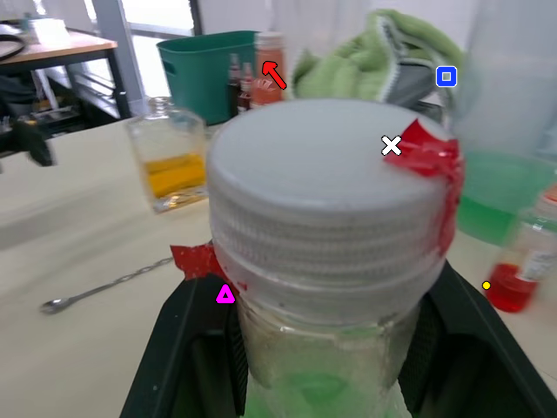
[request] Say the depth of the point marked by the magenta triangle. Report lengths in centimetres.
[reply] It's about 6.2 centimetres away.
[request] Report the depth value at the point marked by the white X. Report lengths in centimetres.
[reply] Roughly 6.1 centimetres.
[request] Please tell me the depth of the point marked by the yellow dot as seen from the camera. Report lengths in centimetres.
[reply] Roughly 31.8 centimetres.
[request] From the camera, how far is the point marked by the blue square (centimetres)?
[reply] 45.8 centimetres from the camera.
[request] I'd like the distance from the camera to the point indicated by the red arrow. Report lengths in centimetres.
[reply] It's 50.0 centimetres away.
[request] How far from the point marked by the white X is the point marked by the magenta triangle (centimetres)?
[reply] Close to 4.0 centimetres.
